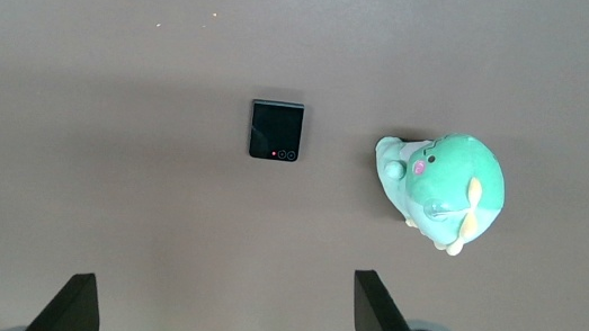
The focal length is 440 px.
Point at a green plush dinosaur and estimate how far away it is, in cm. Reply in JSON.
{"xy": [444, 186], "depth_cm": 45.7}
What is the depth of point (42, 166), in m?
0.66
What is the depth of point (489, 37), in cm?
58.8
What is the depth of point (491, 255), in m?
0.65
